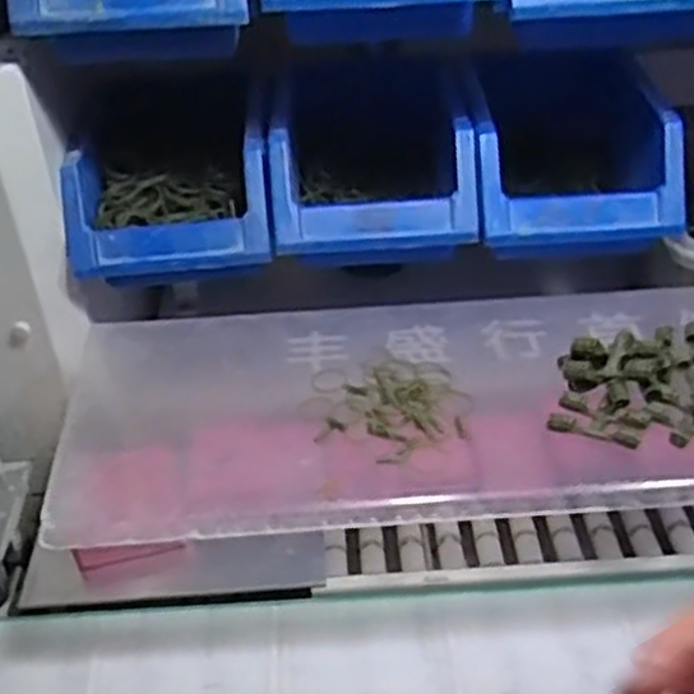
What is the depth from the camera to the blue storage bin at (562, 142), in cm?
60.5
